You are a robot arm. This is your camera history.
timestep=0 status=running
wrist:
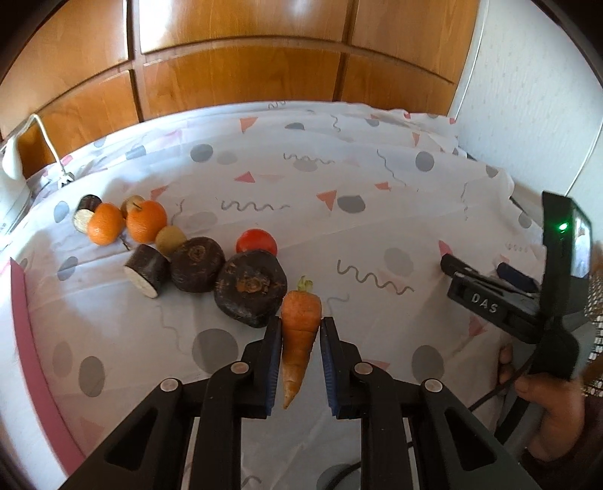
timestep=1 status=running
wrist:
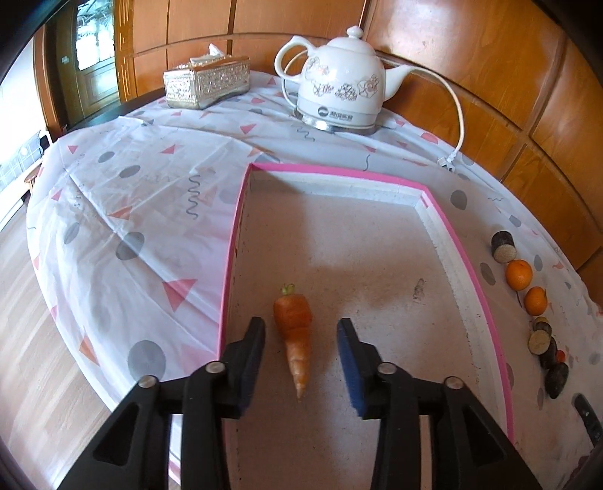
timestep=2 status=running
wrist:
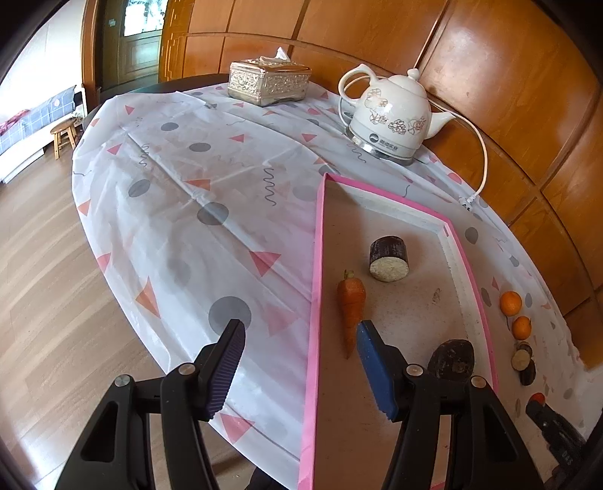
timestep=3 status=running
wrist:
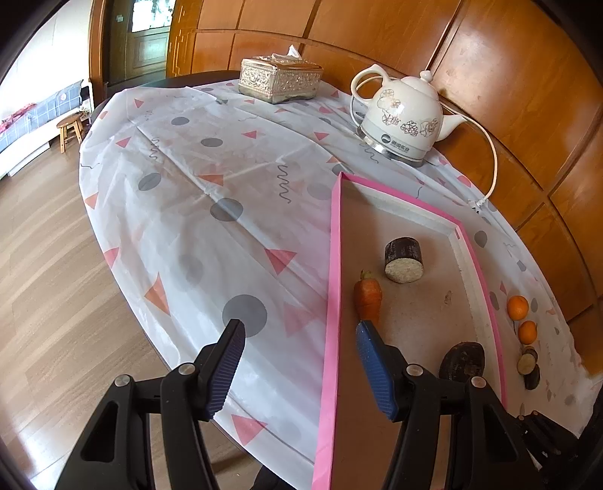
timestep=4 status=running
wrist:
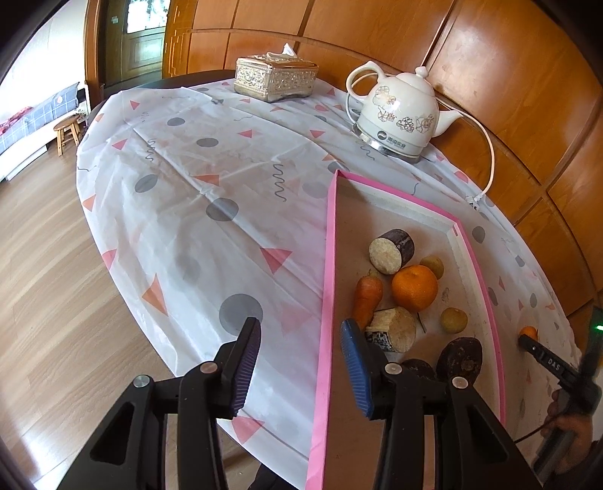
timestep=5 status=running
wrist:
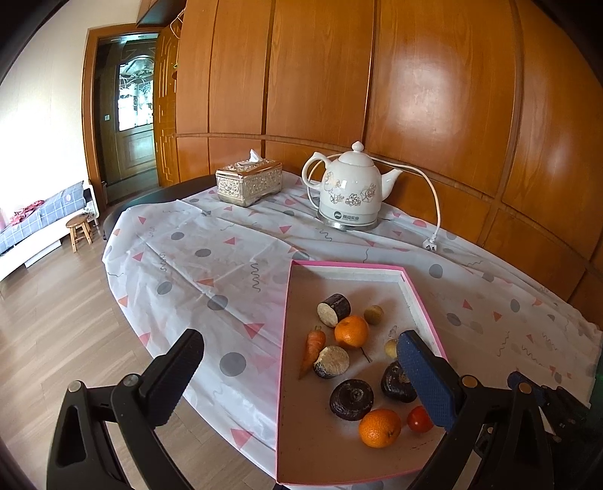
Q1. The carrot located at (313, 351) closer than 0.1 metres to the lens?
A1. Nope

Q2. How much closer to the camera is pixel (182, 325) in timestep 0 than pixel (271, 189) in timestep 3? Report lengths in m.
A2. 0.097 metres

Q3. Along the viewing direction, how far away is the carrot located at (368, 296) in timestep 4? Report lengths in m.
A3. Approximately 0.166 metres

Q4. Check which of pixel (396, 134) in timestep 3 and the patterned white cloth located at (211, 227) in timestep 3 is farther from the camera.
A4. Pixel (396, 134) in timestep 3

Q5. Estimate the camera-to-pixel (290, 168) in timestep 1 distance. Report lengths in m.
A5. Approximately 0.200 metres

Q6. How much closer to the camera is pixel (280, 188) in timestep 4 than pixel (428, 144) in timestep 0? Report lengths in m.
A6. 0.116 metres

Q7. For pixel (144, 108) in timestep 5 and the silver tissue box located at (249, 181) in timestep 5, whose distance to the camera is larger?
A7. Pixel (144, 108) in timestep 5

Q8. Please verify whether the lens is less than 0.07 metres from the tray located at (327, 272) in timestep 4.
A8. Nope

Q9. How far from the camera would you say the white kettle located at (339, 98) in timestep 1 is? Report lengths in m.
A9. Approximately 0.284 metres

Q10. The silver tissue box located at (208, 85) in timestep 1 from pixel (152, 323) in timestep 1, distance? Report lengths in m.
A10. Approximately 0.443 metres

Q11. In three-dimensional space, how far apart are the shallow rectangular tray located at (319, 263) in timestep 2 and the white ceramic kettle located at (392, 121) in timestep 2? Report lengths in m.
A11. Approximately 0.329 metres

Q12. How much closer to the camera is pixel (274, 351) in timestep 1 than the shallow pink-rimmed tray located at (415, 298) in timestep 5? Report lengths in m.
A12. 0.177 metres

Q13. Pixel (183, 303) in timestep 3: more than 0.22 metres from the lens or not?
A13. Nope

